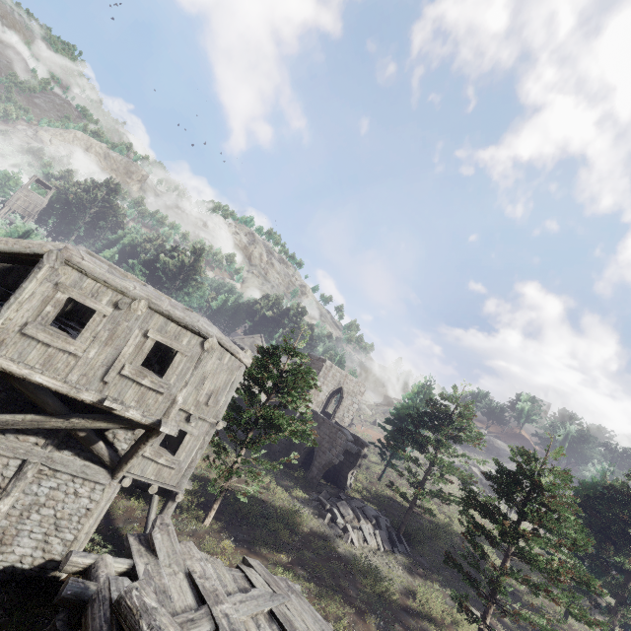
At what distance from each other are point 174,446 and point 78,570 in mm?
9375

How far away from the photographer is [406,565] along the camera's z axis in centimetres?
1838

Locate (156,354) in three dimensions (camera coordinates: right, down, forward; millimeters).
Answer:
(-8800, 2152, 17438)

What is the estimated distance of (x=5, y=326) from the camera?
751 centimetres

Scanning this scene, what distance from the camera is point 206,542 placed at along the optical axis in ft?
45.2

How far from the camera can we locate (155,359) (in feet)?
55.7

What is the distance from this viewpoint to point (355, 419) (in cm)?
6669

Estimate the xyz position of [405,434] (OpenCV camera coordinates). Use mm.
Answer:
(6367, 8384, 22266)

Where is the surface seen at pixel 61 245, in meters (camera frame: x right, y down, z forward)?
(-7.79, -2.16, 9.68)

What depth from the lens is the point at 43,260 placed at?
779 centimetres

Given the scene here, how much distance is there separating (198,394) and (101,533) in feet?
22.5

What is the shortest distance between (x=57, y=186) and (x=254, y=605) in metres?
75.4

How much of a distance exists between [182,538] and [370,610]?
8.50 meters

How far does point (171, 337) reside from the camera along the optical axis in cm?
937

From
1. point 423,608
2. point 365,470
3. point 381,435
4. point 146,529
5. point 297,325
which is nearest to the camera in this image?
point 146,529

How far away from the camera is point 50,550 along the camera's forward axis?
9812 millimetres

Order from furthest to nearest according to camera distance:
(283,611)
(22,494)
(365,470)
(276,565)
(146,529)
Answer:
(365,470) → (276,565) → (146,529) → (22,494) → (283,611)

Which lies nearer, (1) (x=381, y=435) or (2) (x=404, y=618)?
(2) (x=404, y=618)

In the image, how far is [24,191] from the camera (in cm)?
4781

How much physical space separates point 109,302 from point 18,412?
462 centimetres

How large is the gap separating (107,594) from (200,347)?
19.6 feet

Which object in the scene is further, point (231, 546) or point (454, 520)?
point (454, 520)

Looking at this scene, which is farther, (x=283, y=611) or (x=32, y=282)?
(x=32, y=282)
